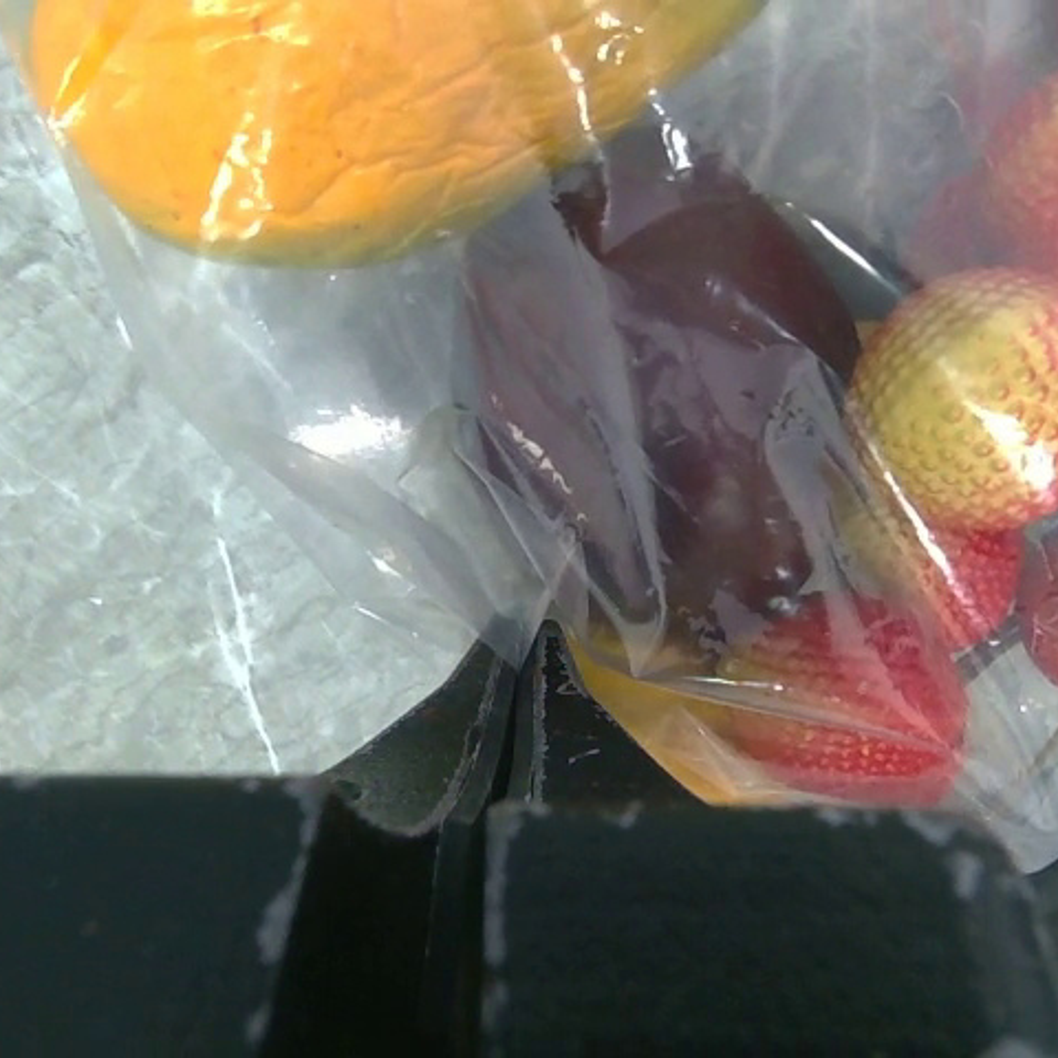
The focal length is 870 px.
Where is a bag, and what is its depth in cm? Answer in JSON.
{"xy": [803, 351], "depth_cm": 16.2}
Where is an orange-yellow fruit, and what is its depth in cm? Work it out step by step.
Pixel: (995, 391)
Endpoints: (936, 283), (1050, 511)
Size in the image = sqrt((1050 - 936)**2 + (511 - 283)**2) = 255 px
Real size ~ 4.8 cm
Distance from the camera = focal length * real size / size in the image = 870 * 4.8 / 255 = 16.4 cm
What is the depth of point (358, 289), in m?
0.177
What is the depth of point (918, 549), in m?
0.163
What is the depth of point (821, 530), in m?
0.165
